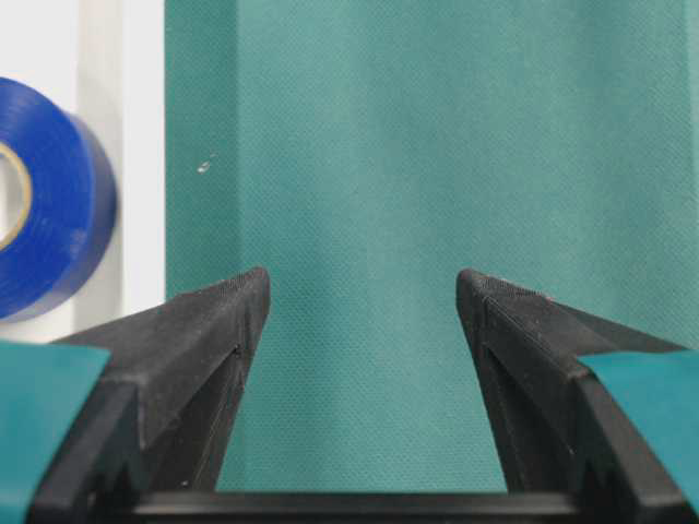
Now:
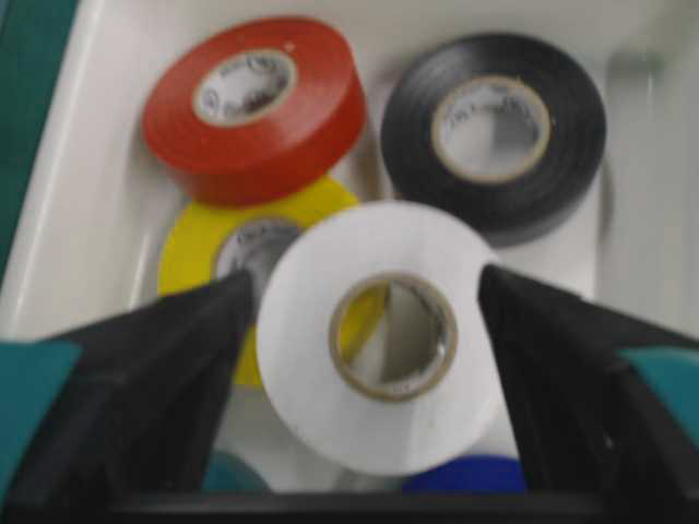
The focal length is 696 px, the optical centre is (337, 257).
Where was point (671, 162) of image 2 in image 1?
out of view
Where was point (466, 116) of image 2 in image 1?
out of view
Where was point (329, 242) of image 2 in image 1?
out of view
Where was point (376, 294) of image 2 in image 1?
out of view
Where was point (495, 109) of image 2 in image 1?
out of view
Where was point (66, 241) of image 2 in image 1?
out of view
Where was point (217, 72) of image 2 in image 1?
out of view
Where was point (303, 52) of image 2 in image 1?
out of view
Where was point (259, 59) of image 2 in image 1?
out of view
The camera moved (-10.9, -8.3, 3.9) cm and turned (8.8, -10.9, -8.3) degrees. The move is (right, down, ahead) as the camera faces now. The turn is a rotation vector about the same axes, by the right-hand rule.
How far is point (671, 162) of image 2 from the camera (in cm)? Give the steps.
Same point in image 1: out of view, so can't triangulate
Depth by eye ~ 21.7 cm
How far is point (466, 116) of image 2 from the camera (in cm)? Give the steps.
Same point in image 1: out of view, so can't triangulate
Depth by eye ~ 23.6 cm
